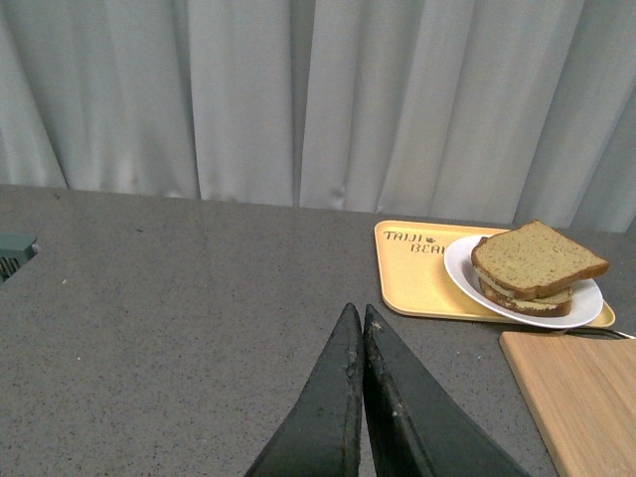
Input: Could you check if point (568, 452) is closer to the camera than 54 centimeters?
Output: Yes
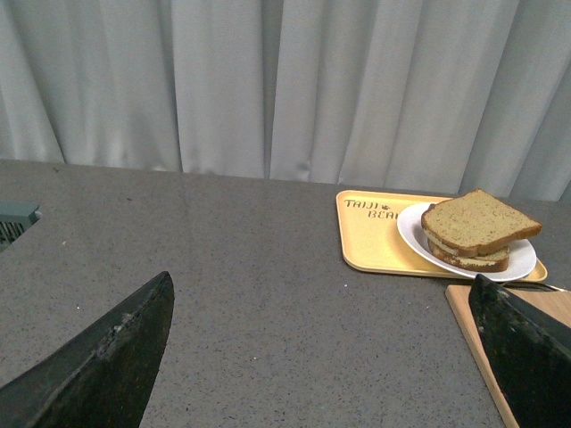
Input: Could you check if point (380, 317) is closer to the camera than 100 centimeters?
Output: Yes
